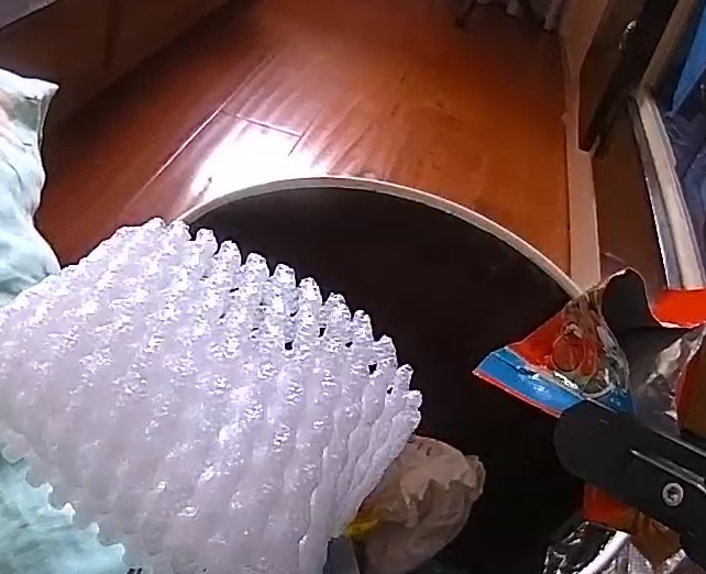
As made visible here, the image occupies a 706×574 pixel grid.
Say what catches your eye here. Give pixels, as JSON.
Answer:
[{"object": "white foam fruit net", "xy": [190, 426]}]

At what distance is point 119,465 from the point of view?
3.58 inches

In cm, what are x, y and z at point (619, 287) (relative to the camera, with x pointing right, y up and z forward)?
(6.6, 0.2, 16.1)

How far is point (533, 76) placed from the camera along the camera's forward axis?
180.3 cm

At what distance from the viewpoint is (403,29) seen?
179.8 centimetres

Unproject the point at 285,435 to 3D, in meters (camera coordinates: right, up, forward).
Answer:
(-0.010, -0.023, 0.102)

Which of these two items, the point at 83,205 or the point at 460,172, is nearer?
the point at 83,205

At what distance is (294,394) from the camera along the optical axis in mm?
107

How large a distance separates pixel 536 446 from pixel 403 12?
184.0cm

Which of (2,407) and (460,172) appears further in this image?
(460,172)

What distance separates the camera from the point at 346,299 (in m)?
0.33

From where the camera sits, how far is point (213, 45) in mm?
1439

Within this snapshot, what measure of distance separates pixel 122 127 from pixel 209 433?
1139 millimetres

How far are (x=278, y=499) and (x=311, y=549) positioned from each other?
0.033 ft

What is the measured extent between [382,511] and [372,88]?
1.31 m

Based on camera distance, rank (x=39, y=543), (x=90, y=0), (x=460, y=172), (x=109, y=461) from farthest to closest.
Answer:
1. (x=460, y=172)
2. (x=90, y=0)
3. (x=39, y=543)
4. (x=109, y=461)

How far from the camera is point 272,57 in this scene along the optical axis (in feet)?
4.79

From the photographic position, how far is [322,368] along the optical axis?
0.11 meters
